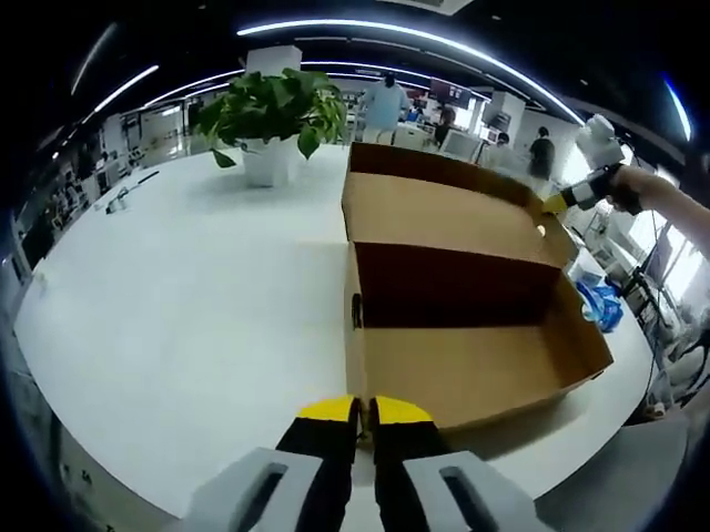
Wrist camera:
Q1. How far off is the surface at column 358, row 249 from whoever took this picture?
A1. 0.194 meters

Q2. Judging by depth only, is the surface at column 362, row 121 nearer to the viewer than the surface at column 429, row 166?
A2. no

Q3. camera to the surface at column 524, row 354 distance pls
A3. 0.227 meters

Q4. What's the camera depth reading for the surface at column 527, row 124?
A4. 3.417 meters

